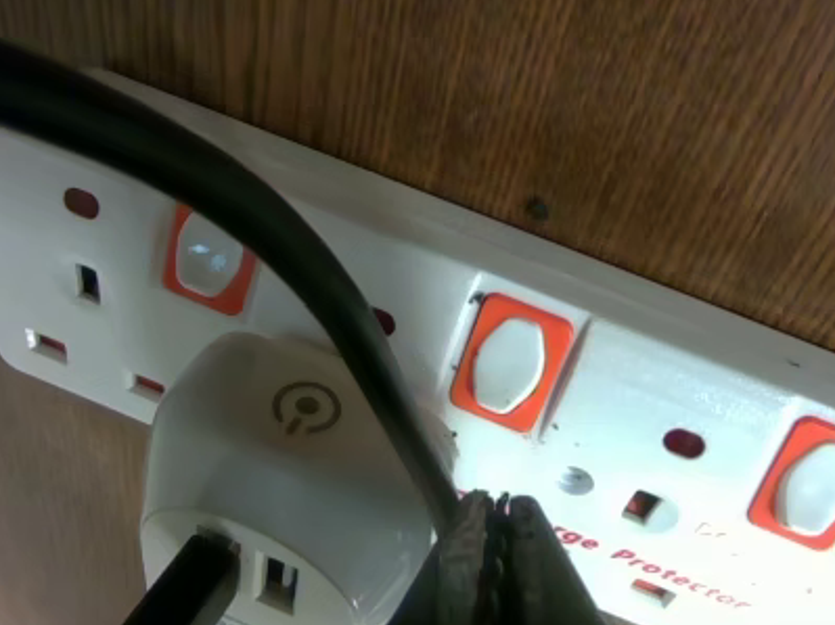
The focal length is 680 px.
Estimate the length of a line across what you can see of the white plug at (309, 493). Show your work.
Actual size ≈ 4.0 cm
Opposite edges: (146, 491), (420, 496)
Apparent size = √((420 - 146)² + (496 - 491)²) = 274 px
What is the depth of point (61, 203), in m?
0.117
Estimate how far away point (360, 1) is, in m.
0.112
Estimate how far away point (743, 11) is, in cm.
9.9
